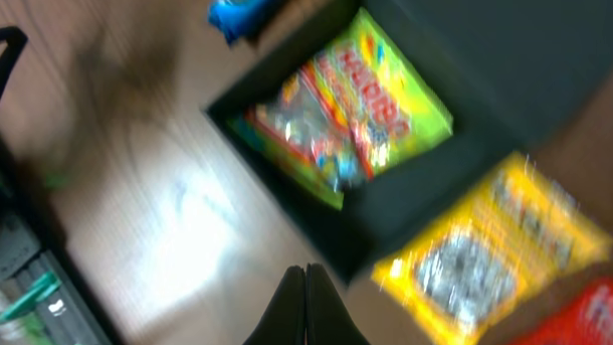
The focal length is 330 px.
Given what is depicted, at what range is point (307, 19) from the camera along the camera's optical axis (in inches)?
10.75

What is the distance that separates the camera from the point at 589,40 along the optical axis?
0.281 m

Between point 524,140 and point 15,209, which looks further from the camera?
point 15,209

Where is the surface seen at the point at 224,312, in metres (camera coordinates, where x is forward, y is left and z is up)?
(0.358, 0.090, -0.154)

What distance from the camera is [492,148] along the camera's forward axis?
0.285 meters

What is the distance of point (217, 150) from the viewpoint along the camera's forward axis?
0.363 meters

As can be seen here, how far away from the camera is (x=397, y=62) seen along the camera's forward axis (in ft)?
1.028

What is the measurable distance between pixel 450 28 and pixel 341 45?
0.110m

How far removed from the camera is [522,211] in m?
0.294

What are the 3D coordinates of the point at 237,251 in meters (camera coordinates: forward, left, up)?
(0.357, 0.076, -0.087)

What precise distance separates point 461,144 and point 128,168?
0.367 meters

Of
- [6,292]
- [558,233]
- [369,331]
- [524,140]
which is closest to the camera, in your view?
[524,140]

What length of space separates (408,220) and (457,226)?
1.71 inches

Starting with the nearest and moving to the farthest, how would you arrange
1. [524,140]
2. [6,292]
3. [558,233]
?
[524,140] < [558,233] < [6,292]

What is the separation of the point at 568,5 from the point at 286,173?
0.294 meters

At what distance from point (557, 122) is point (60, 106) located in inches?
20.52

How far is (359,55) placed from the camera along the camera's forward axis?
1.074 feet

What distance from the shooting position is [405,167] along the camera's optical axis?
321mm

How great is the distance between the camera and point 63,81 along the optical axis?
1.308 feet

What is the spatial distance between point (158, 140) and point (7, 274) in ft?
0.758

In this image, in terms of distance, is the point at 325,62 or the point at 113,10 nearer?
the point at 325,62

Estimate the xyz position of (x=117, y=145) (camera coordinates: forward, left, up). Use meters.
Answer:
(0.385, 0.227, 0.033)

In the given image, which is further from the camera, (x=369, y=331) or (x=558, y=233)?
(x=369, y=331)
